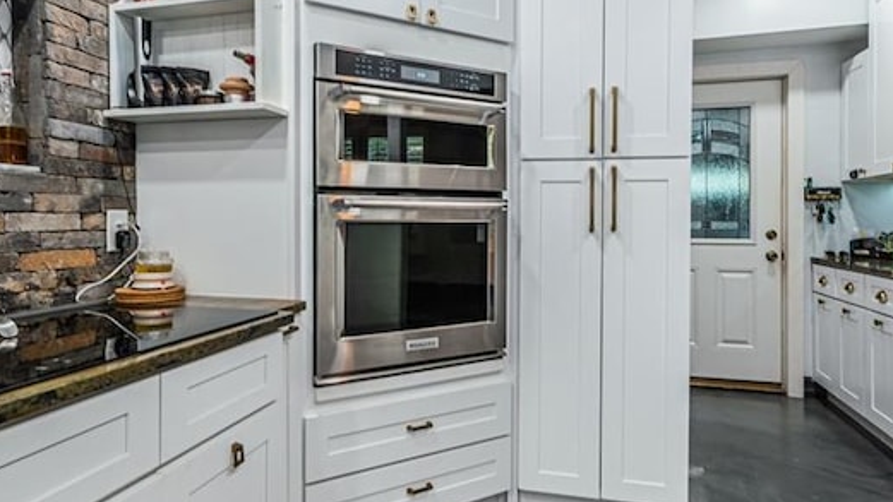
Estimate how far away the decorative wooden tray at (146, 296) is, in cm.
181.4
